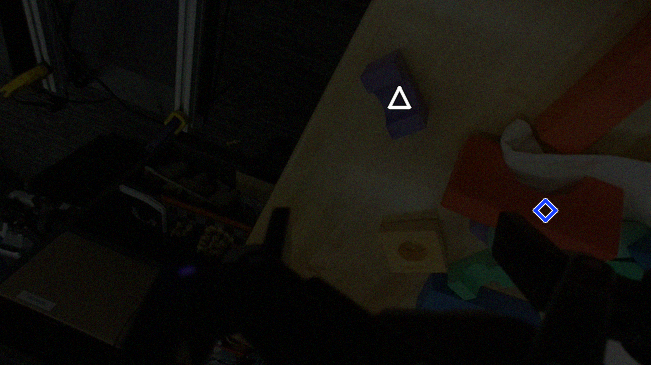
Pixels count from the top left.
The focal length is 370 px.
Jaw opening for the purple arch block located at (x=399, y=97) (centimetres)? 4.0
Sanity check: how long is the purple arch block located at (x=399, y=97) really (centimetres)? 8.1
